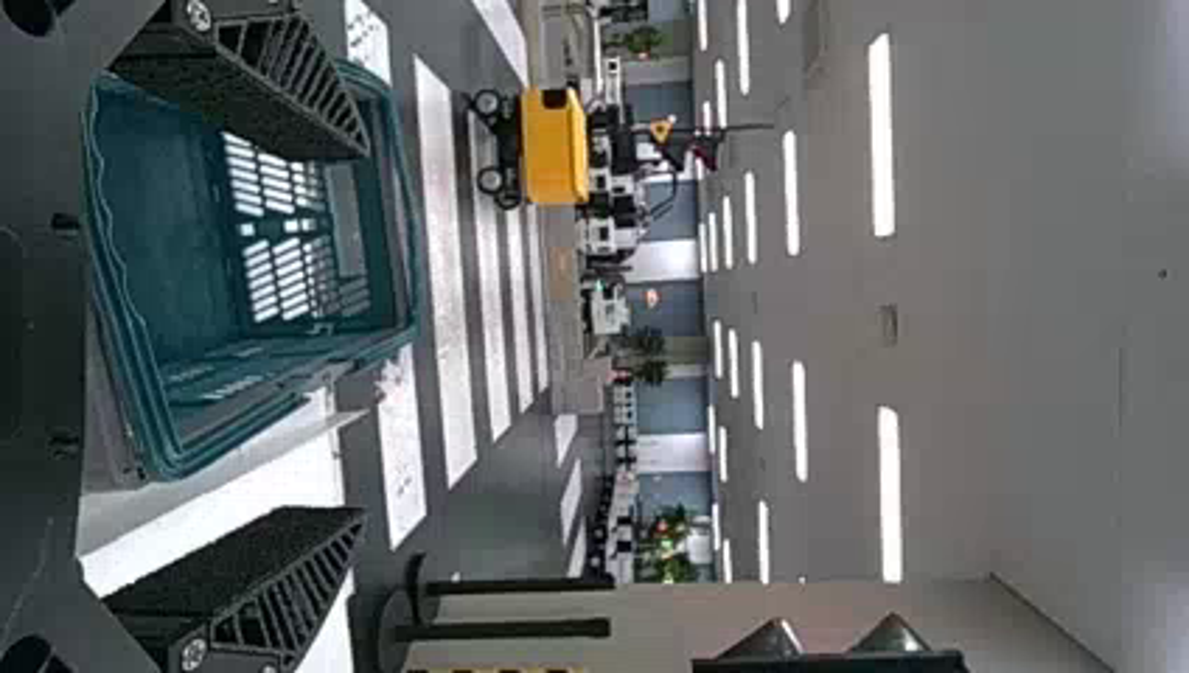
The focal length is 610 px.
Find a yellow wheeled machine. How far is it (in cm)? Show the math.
Location: (534, 119)
Edges: (526, 90), (534, 202)
Size in pixels = √((534 - 526)² + (202 - 90)²) = 112 px
Real size ≈ 73.9 cm
Distance from the camera = focal length · real size / size in pixels = 610 · 73.9 / 112 = 402.5 cm
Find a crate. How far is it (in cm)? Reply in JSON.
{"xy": [253, 245], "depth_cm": 49.4}
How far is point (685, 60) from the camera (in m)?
12.676
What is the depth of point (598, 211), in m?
9.210
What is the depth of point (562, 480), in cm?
703.5
